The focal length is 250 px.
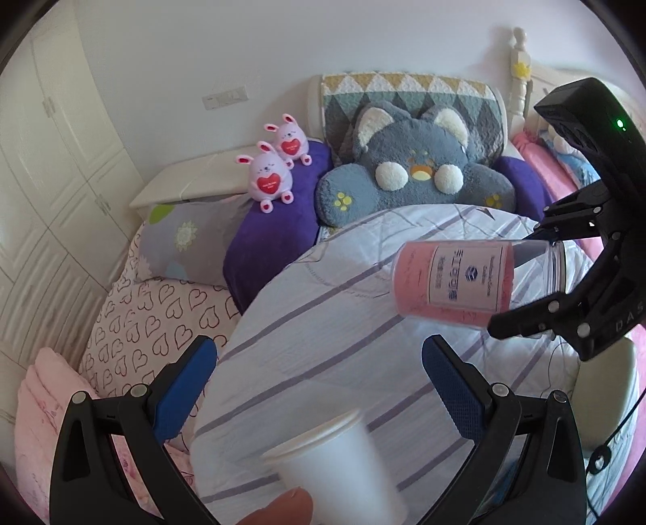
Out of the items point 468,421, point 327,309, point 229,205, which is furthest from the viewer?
point 229,205

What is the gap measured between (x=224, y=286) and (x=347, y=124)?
70.6cm

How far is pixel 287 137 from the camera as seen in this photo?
658 millimetres

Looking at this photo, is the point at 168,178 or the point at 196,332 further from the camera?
the point at 168,178

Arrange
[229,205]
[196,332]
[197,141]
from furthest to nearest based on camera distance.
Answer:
[197,141] → [229,205] → [196,332]

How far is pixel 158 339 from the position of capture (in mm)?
736

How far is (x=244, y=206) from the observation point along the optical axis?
2.614 feet

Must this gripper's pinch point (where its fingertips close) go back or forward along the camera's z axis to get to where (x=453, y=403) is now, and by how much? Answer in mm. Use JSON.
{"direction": "back", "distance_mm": 58}

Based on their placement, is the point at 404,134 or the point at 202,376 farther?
the point at 404,134

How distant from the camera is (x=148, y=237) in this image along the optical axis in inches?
35.48

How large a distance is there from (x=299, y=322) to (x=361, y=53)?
1012mm

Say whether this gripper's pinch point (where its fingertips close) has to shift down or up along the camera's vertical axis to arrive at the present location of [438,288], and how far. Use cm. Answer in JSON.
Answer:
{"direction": "up", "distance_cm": 1.9}

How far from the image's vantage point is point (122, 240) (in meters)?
1.332

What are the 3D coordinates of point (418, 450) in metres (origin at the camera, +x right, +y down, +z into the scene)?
(0.079, 0.144, 0.142)

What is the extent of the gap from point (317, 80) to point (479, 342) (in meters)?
0.950

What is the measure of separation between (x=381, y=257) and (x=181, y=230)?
2.741 feet

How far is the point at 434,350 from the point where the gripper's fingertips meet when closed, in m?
0.062

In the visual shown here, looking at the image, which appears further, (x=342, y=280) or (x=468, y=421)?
(x=342, y=280)

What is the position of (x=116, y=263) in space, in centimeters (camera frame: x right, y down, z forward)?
(-137.7, -1.6, 130.0)

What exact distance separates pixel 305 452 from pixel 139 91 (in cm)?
169.6

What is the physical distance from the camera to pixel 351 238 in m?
0.290

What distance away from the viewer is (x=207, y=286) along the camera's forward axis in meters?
0.841

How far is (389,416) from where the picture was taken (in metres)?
0.166

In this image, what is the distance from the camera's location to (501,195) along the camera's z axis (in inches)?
21.95

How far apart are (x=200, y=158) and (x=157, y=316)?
0.924 m

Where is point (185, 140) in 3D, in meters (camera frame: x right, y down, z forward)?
(-0.759, -0.718, 1.156)

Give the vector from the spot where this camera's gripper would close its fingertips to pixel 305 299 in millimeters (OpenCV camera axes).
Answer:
(-12, 0, 119)
